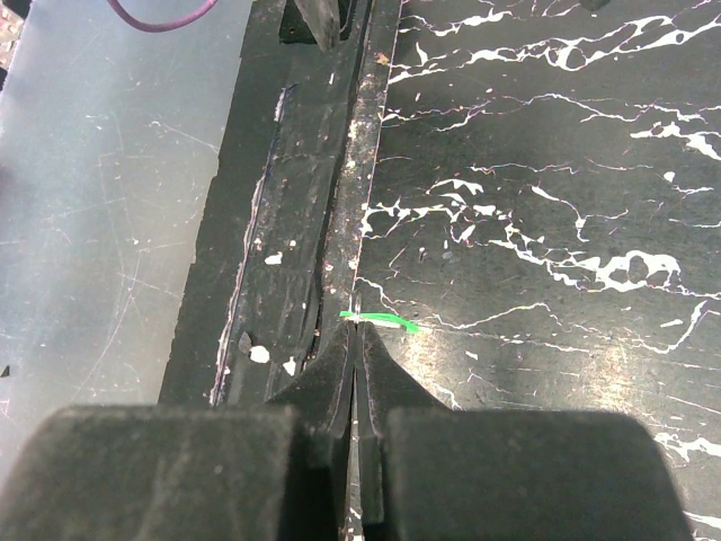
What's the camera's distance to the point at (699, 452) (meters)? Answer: Around 0.233 m
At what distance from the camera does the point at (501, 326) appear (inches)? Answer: Around 11.1 in
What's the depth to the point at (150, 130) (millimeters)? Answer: Around 445 mm
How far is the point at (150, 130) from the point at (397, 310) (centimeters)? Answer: Around 32.4 cm
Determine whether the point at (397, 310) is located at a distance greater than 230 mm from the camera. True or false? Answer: True
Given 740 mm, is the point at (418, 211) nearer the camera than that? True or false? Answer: True
